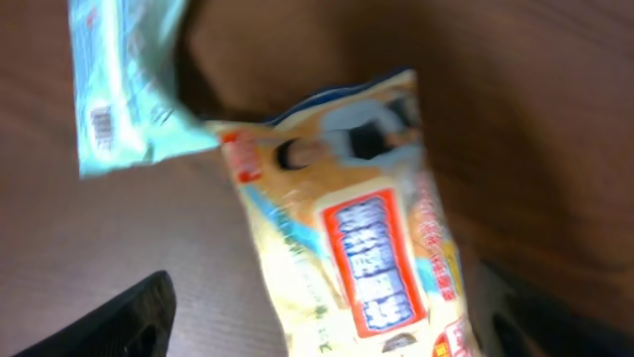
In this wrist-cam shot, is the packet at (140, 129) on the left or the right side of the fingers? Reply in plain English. Left, that's it.
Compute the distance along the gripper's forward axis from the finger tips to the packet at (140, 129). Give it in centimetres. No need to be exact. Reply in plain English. The packet at (140, 129) is 9 centimetres ahead.
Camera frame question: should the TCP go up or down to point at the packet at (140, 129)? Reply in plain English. Go up.
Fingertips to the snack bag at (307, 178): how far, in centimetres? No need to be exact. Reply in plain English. 7 centimetres from the fingertips.
